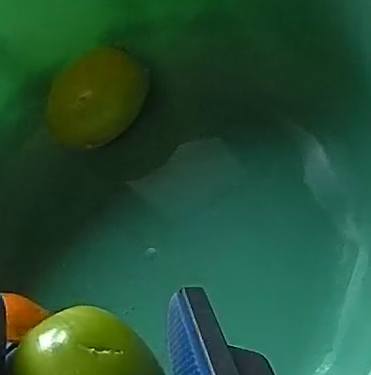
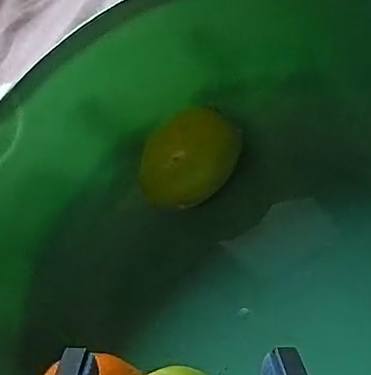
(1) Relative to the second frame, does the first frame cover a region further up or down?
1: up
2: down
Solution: 2
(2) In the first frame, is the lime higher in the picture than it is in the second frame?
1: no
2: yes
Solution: 2
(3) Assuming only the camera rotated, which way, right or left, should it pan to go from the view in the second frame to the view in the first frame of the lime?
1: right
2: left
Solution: 1
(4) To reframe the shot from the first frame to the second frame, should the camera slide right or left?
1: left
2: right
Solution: 1
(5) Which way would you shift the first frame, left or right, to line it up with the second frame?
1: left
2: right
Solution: 2
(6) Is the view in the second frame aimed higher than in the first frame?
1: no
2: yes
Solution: 2
